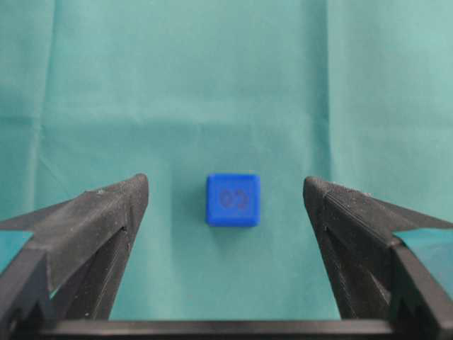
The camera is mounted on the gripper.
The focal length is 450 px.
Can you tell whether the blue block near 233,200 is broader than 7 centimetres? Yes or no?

no

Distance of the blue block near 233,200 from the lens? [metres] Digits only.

0.323

